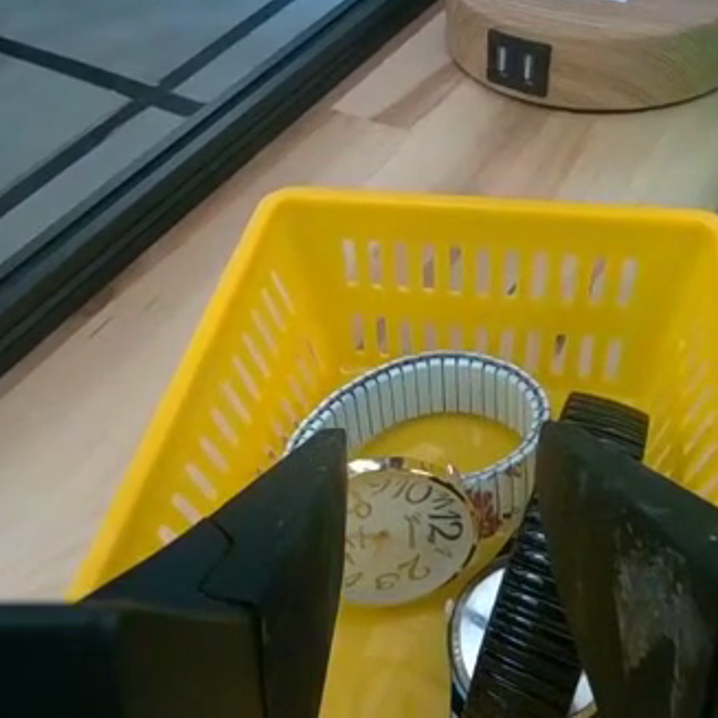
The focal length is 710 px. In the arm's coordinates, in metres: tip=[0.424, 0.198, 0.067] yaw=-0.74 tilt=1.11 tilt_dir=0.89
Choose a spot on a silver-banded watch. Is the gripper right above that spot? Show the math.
Silver-banded watch: at (413, 519)
Where the gripper would land: (464, 605)
Offset right in the picture ~ -0.009 m
Offset up in the picture ~ 0.013 m
Picture right, in the arm's axes = (cos(yaw), sin(yaw)) = (cos(-0.74), sin(-0.74)) = (0.738, -0.674)
Picture up, in the arm's axes = (-sin(yaw), cos(yaw)) = (0.674, 0.738)
Move = offset right * picture right + offset up * picture up = -0.009 * (0.738, -0.674) + 0.013 * (0.674, 0.738) = (0.002, 0.016) m
New position = tip + move = (0.424, 0.198) + (0.002, 0.016) = (0.426, 0.214) m
Length of the move = sqrt(0.002**2 + 0.016**2) = 0.016 m
Lined up (within 0.02 m)? 0.016 < 0.02, so yes
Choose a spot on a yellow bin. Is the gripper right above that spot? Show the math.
Yellow bin: at (490, 236)
Where the gripper would land: (464, 605)
Offset right in the picture ~ 0.013 m
Offset up in the picture ~ 0.074 m
Picture right, in the arm's axes = (cos(yaw), sin(yaw)) = (cos(-0.74), sin(-0.74)) = (0.738, -0.674)
Picture up, in the arm's axes = (-sin(yaw), cos(yaw)) = (0.674, 0.738)
Move = offset right * picture right + offset up * picture up = 0.013 * (0.738, -0.674) + 0.074 * (0.674, 0.738) = (0.059, 0.046) m
New position = tip + move = (0.424, 0.198) + (0.059, 0.046) = (0.483, 0.244) m
Length of the move = sqrt(0.059**2 + 0.046**2) = 0.075 m
Lined up (within 0.02 m)? 0.075 >= 0.02, so no
